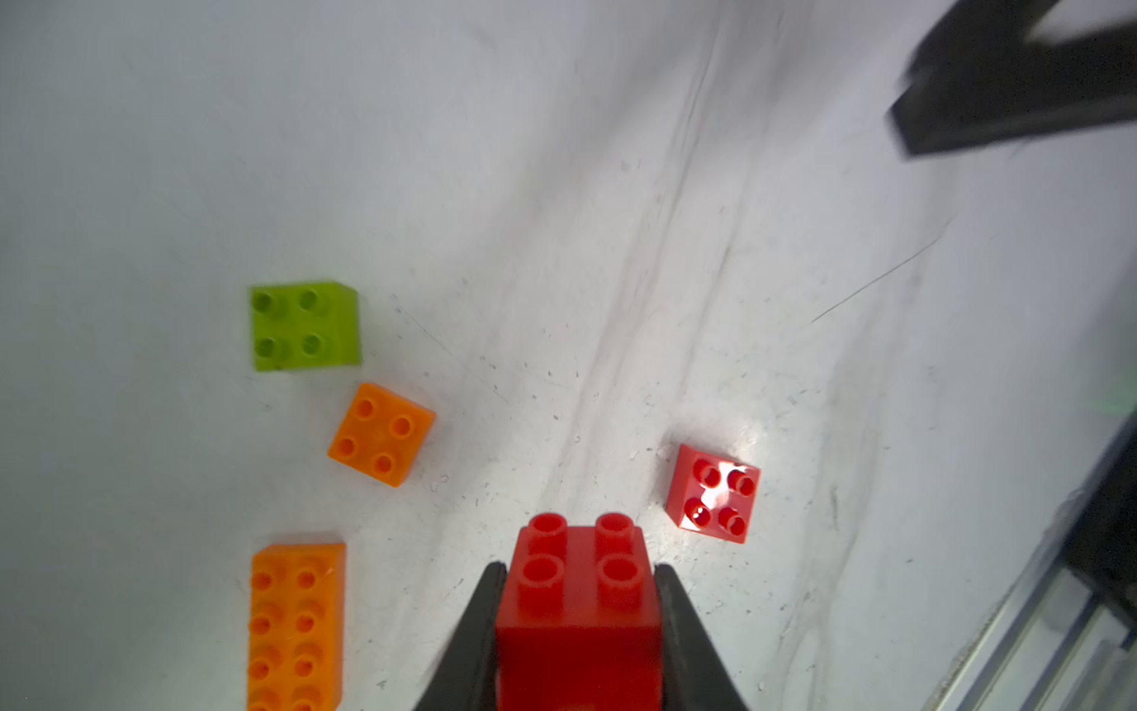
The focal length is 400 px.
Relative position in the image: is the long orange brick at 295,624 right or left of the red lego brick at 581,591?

left

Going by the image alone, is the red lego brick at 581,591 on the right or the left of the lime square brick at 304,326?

right

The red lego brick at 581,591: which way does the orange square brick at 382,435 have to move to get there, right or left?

right

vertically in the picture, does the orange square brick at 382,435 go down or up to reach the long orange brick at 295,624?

down

